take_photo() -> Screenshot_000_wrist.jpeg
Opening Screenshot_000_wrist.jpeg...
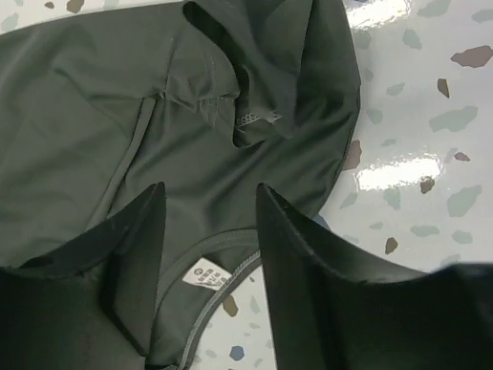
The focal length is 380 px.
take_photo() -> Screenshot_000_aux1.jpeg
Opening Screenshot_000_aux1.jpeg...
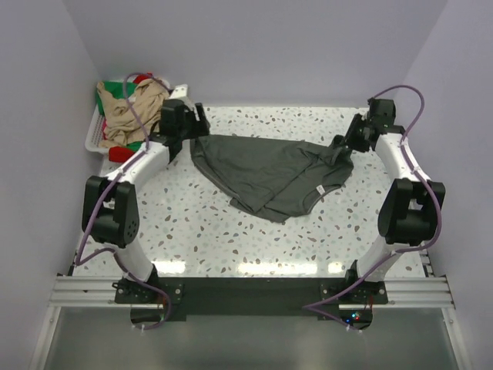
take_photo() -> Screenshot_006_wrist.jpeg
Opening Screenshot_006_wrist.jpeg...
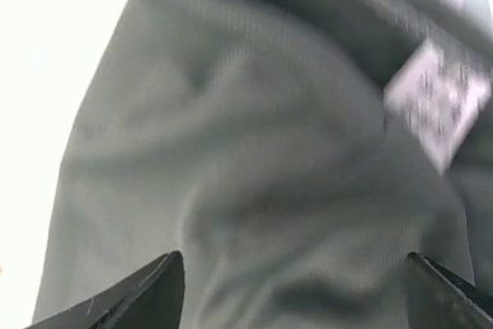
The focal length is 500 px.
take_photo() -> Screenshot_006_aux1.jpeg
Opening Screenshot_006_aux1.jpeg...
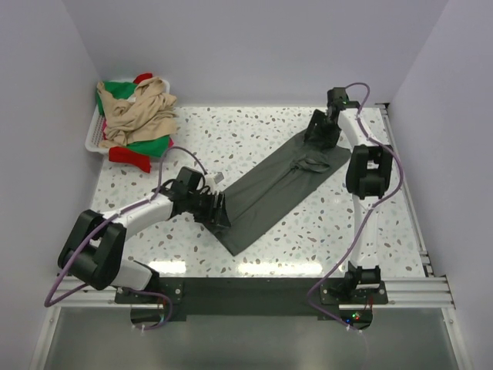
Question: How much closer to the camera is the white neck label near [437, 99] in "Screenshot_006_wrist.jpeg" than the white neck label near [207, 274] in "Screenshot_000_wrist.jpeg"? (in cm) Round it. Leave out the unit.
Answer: 17

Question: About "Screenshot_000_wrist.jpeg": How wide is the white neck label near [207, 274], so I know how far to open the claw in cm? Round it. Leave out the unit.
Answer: 3

